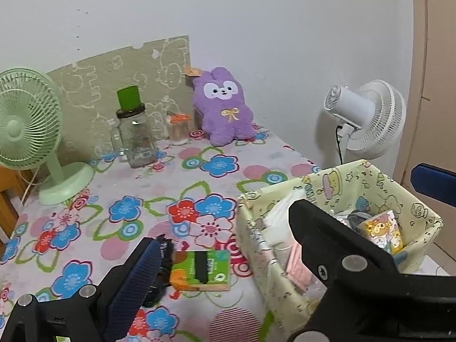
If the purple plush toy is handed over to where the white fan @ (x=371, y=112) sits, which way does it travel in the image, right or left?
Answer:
right
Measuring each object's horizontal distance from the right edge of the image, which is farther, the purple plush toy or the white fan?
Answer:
the purple plush toy
